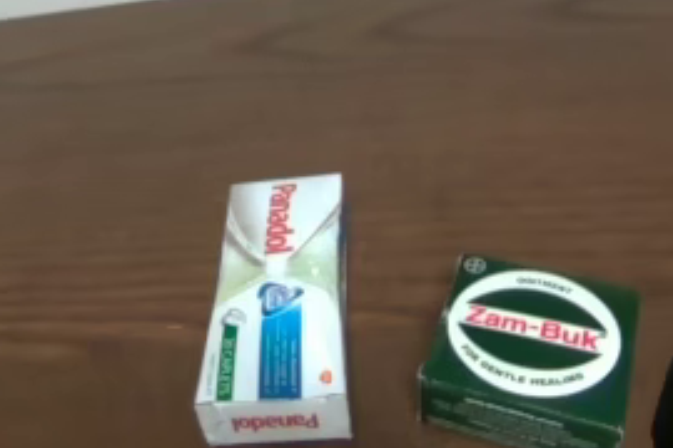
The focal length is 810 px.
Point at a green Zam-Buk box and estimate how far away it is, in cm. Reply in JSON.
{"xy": [532, 367], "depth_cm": 26.0}
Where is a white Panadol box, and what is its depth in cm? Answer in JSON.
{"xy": [277, 314], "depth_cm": 28.8}
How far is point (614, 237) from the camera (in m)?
0.338
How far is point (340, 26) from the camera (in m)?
0.537
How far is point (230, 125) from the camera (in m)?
0.456
